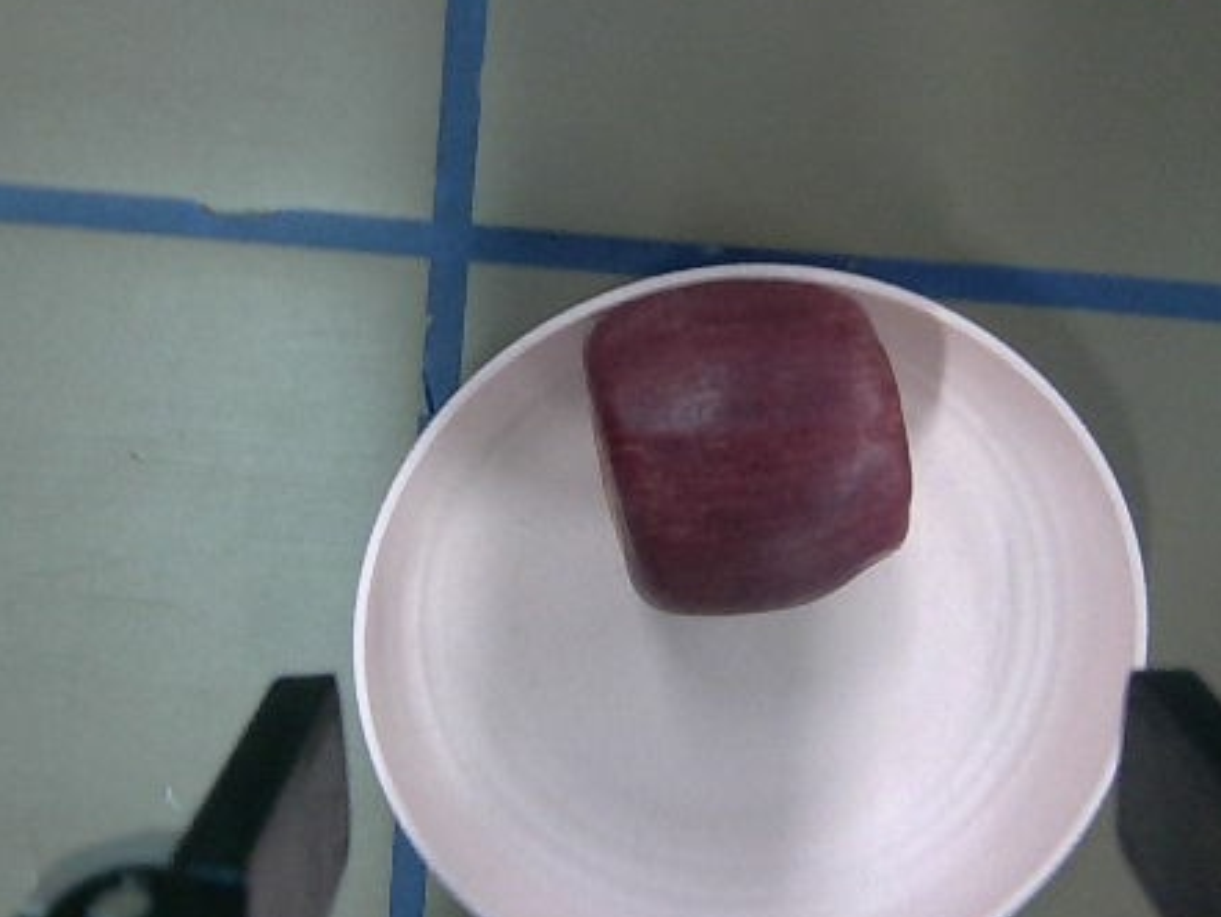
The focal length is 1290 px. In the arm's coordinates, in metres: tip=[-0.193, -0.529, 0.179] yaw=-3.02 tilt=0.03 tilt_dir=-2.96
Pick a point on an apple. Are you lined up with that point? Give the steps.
Apple: at (752, 448)
Spot straight below the gripper: (688, 495)
Error right in the picture ≈ 0.013 m
Error up in the picture ≈ 0.008 m
Picture right, in the arm's axes = (cos(yaw), sin(yaw)) = (cos(-3.02), sin(-3.02)) = (-0.993, -0.121)
Picture up, in the arm's axes = (-sin(yaw), cos(yaw)) = (0.121, -0.993)
Move = error right × picture right + error up × picture up = 0.013 × (-0.993, -0.121) + 0.008 × (0.121, -0.993) = (-0.012, -0.010) m
Goal = tip + move = (-0.193, -0.529) + (-0.012, -0.010) = (-0.205, -0.539) m
Length of the move = √((-0.012)² + (-0.010)²) = 0.016 m
Lined up (within 0.02 m)? 0.016 < 0.02, so yes
